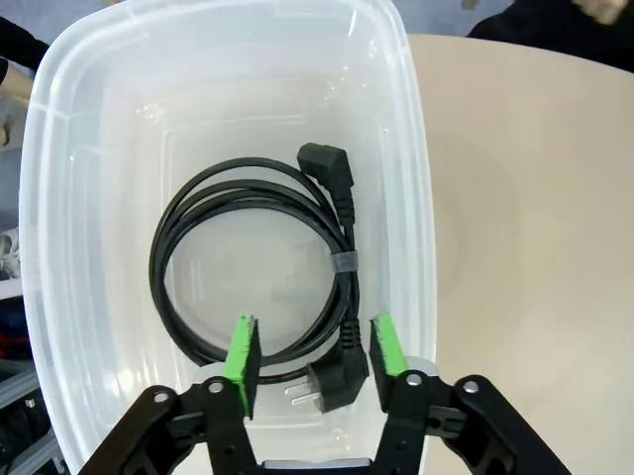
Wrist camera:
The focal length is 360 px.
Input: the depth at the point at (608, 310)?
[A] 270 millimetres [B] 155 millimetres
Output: [A] 270 millimetres
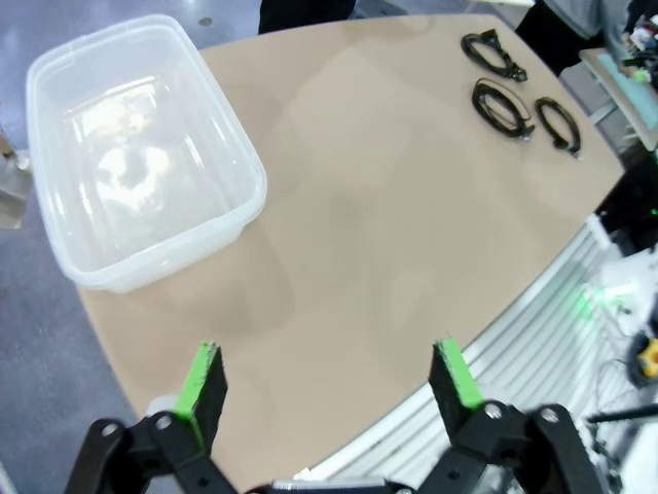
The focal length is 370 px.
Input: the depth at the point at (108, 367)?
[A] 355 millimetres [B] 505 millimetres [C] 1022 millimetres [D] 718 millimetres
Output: [C] 1022 millimetres
